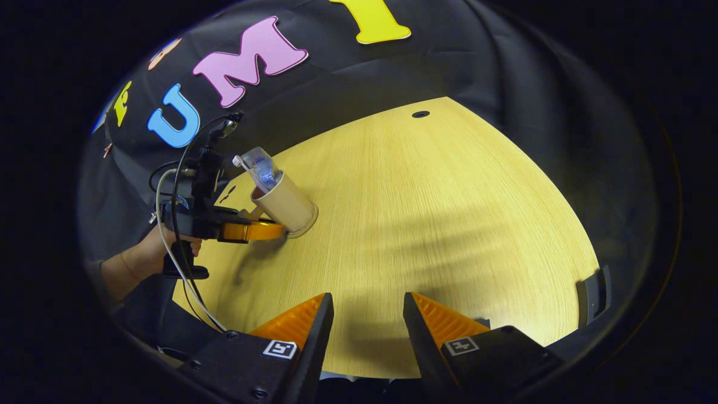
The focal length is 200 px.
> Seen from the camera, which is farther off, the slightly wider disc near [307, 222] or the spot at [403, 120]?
the spot at [403, 120]
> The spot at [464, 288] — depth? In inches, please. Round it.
6 inches
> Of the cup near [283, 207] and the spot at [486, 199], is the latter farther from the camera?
no
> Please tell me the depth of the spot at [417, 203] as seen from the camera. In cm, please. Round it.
27 centimetres
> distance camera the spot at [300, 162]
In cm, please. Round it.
56 centimetres
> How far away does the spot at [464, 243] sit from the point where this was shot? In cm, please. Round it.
19 centimetres
